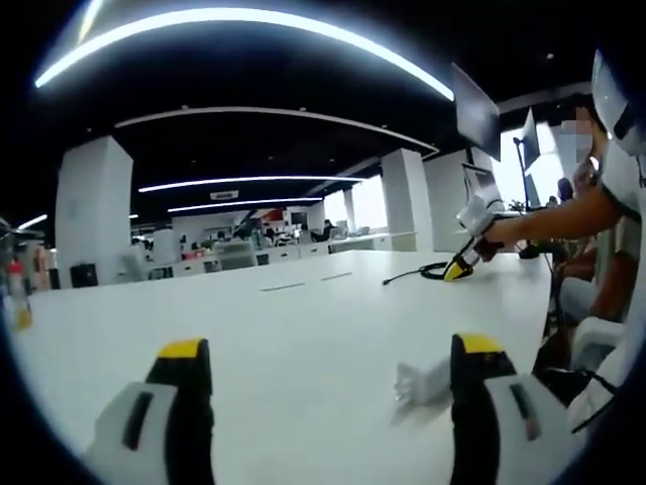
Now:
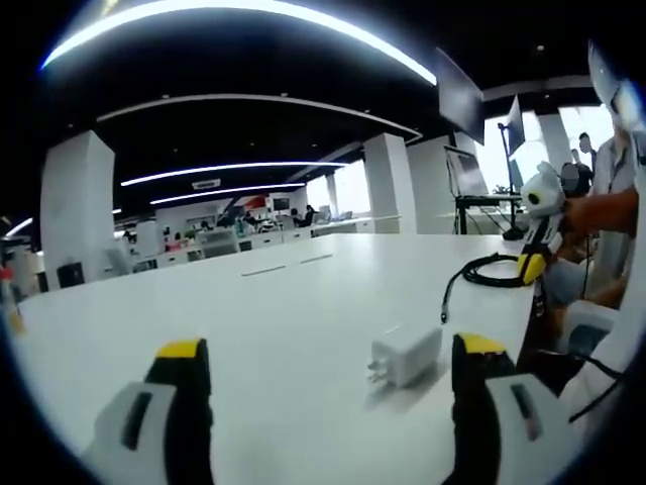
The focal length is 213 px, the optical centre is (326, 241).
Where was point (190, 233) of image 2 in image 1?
[206, 243]
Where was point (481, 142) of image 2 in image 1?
[498, 158]
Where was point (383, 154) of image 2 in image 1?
[400, 169]
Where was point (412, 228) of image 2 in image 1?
[429, 245]
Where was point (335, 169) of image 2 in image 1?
[353, 184]
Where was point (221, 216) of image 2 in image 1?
[238, 227]
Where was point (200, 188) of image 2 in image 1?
[218, 199]
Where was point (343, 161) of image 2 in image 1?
[361, 176]
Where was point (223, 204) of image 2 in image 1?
[240, 216]
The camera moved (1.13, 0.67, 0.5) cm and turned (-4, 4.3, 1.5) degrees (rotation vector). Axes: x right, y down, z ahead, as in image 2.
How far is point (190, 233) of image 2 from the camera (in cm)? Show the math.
Same point in image 1: (206, 243)
Lens distortion: too large to triangulate
Depth ~ 527.4 cm
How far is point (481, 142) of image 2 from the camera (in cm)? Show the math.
Same point in image 1: (498, 158)
Lens distortion: too large to triangulate
Depth ~ 87.4 cm
